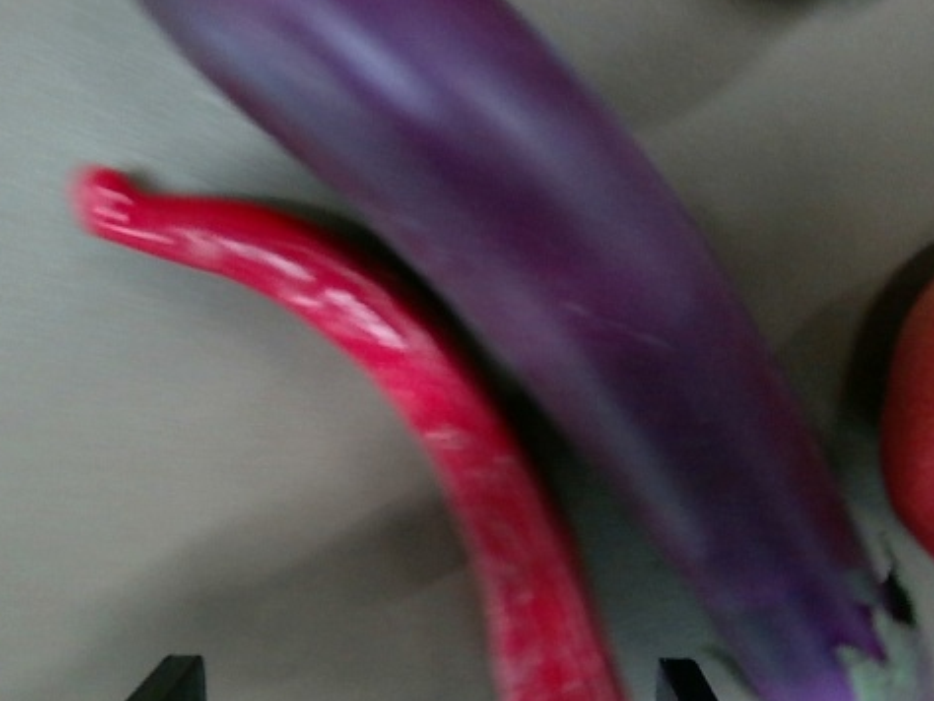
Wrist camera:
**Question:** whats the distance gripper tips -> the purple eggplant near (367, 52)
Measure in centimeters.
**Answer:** 12.4 cm

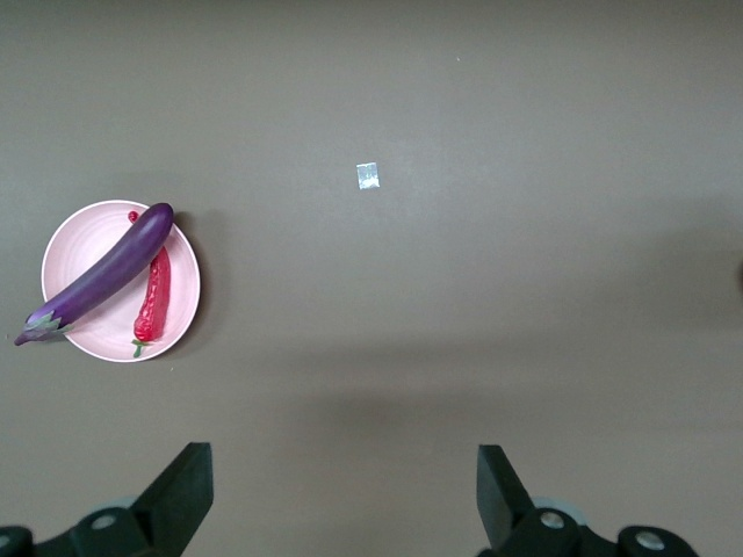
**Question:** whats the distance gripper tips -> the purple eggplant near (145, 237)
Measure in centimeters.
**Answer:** 43.8 cm

